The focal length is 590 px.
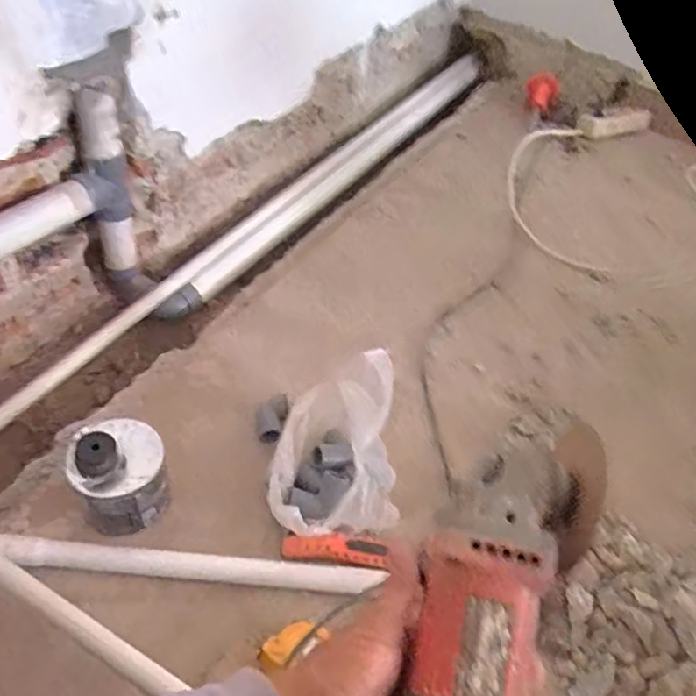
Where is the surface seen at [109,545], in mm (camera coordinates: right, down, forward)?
(-255, 211, 633)

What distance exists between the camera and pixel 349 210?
45.56 inches

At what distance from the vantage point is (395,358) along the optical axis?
889mm

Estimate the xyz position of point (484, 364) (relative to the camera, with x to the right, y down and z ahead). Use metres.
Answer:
(0.209, 0.025, 0.911)

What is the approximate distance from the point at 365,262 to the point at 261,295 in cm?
20.8

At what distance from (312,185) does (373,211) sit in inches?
6.29

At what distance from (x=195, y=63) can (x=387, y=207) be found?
1.432ft

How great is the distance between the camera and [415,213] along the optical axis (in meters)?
1.167

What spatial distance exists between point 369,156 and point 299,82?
288mm

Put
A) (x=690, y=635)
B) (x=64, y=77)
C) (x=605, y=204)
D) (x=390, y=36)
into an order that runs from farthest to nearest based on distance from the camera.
1. (x=390, y=36)
2. (x=605, y=204)
3. (x=64, y=77)
4. (x=690, y=635)

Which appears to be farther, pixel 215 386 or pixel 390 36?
pixel 390 36

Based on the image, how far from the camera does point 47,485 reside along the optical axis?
698 mm

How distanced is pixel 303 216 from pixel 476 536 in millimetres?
948

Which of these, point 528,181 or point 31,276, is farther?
point 528,181

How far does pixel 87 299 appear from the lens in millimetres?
936

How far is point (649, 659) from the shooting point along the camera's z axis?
0.598 m

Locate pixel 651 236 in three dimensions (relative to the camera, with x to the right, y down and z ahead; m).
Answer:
(0.621, -0.228, 1.213)

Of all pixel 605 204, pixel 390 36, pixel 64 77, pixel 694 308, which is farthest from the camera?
pixel 390 36

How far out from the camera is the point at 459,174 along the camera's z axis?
4.172 ft

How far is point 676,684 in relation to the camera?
0.575 m

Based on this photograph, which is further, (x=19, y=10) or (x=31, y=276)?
(x=31, y=276)

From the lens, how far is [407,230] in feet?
3.693

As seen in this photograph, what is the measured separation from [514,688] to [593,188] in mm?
1225
